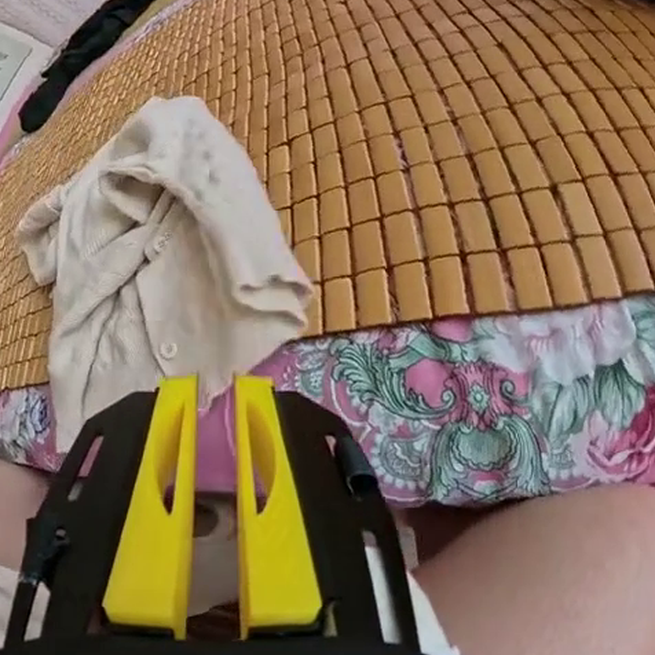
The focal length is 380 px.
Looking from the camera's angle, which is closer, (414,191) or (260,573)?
(260,573)

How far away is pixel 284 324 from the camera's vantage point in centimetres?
25.6

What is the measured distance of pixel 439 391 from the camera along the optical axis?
217 millimetres

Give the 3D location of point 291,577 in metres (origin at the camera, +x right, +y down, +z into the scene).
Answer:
(-0.004, 0.043, 0.059)

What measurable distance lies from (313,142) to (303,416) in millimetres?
276

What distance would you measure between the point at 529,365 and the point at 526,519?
0.09 metres

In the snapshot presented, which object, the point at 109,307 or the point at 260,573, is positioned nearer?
the point at 260,573

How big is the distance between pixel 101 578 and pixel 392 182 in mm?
275

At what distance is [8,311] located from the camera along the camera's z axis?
18.01 inches

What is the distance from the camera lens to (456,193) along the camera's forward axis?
24.7 centimetres

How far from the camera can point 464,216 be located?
0.24 m

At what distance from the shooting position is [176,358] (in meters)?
0.28

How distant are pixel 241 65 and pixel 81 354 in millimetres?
381

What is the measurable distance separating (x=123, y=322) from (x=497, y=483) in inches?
12.57

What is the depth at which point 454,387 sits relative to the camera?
21.5 centimetres

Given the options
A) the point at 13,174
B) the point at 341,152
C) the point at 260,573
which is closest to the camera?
the point at 260,573

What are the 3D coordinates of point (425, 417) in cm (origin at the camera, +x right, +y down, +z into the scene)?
(5.7, 4.9, 21.6)

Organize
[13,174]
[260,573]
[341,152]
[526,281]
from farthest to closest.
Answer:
[13,174] → [341,152] → [526,281] → [260,573]

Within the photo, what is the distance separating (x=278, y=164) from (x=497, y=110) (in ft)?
0.59

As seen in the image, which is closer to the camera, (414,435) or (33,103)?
(414,435)

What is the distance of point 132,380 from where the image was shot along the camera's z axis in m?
0.29

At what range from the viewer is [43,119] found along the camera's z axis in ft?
2.52

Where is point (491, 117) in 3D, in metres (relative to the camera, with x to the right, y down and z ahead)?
(0.127, -0.150, 0.256)
